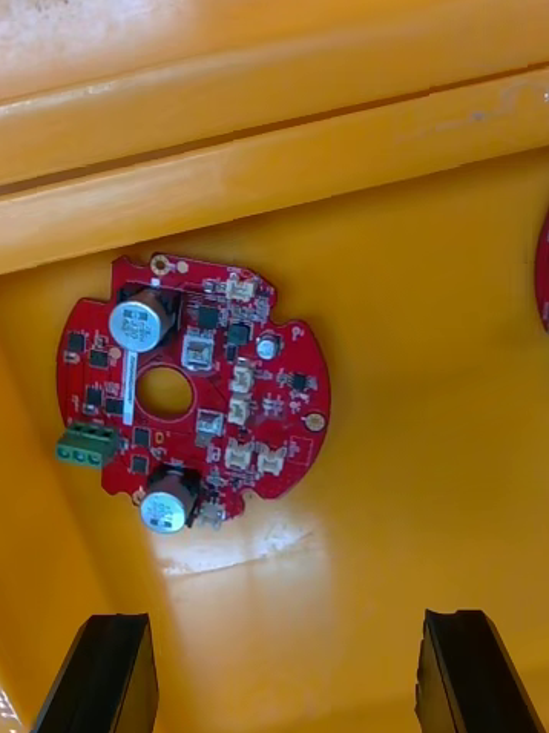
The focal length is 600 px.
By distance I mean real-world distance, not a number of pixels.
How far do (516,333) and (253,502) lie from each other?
4.39 inches

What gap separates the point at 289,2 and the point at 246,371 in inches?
4.19

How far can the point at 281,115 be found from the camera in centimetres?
11.6

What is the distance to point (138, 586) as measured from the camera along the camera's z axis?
240 millimetres

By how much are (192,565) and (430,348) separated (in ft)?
0.402

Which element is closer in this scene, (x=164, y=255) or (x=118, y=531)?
(x=164, y=255)

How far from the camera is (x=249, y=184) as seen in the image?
0.121 metres

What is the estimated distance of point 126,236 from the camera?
12.4 centimetres

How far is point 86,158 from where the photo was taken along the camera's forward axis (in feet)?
0.388

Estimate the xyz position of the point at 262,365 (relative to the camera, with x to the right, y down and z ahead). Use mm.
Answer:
(-4, 0, 191)

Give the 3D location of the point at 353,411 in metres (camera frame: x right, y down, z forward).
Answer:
(0.028, 0.016, 0.213)

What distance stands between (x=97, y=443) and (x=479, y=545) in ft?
0.495

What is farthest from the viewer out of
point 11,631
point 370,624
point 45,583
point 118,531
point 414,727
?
point 414,727

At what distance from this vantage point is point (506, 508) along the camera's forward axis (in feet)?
0.759

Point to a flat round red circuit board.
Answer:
(193, 394)

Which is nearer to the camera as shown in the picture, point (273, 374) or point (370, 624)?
point (273, 374)

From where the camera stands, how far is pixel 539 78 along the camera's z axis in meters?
0.114

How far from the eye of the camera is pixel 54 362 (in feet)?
0.666
